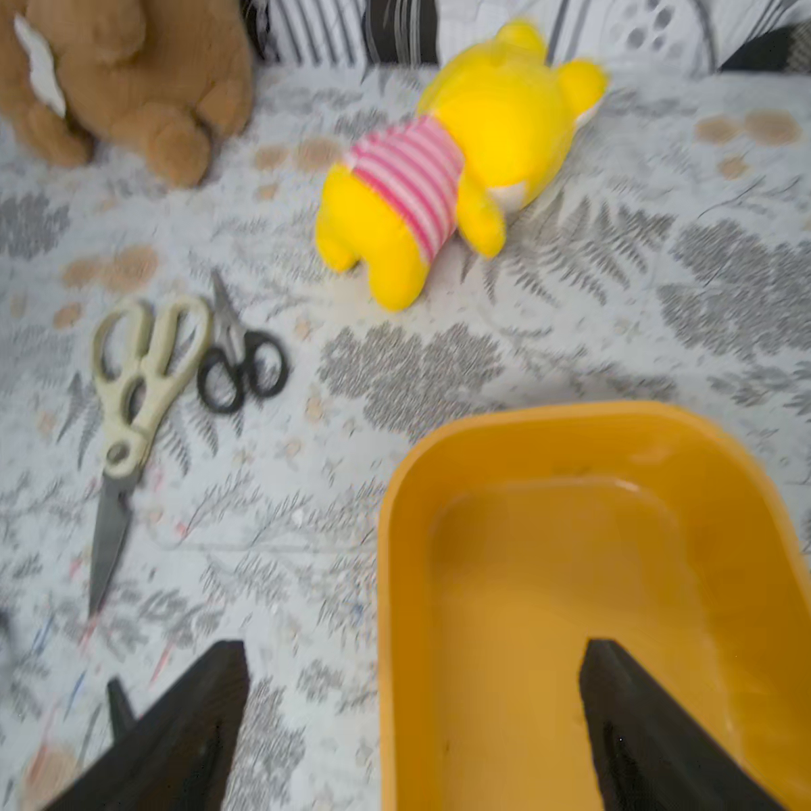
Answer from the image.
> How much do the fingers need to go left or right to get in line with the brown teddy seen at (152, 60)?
0.199 metres left
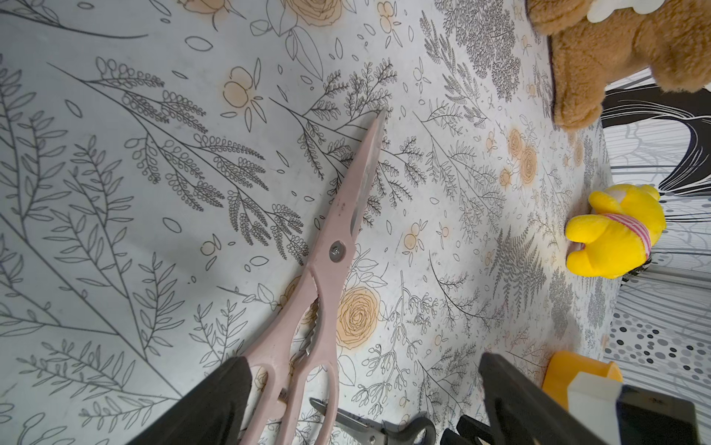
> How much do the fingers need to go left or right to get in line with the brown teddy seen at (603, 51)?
0.255 metres right
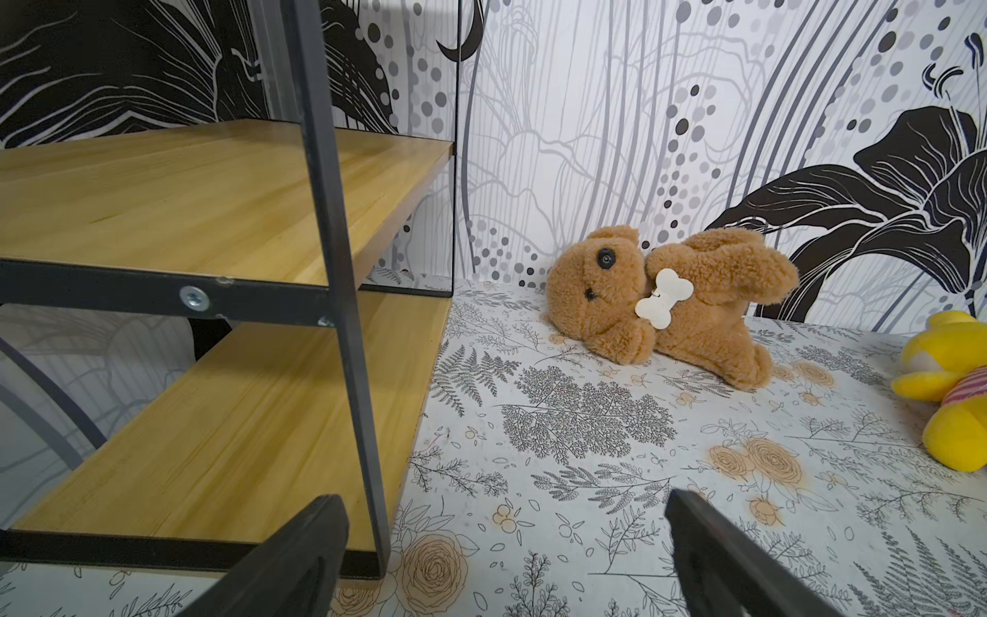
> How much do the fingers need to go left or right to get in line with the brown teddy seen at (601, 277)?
0.100 metres right
